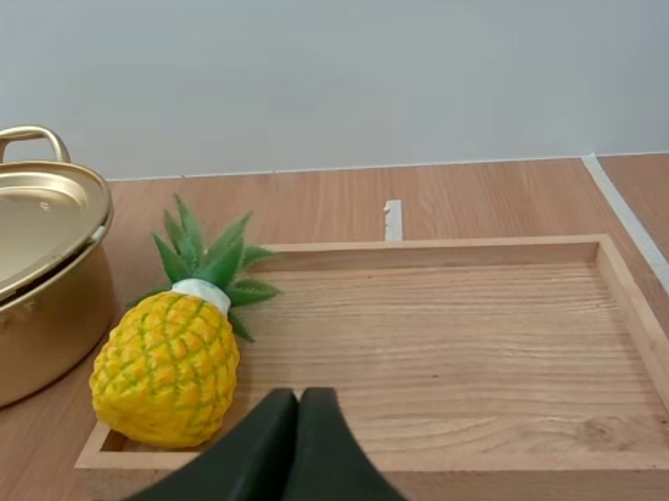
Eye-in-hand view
The photo places the spot at pixel 438,162 at a depth of 18.6 in.
Seen from the camera, the spot at pixel 543,32 lies at a depth of 15.8 in.
The camera is separated from the spot at pixel 316,42 by 16.6 in.
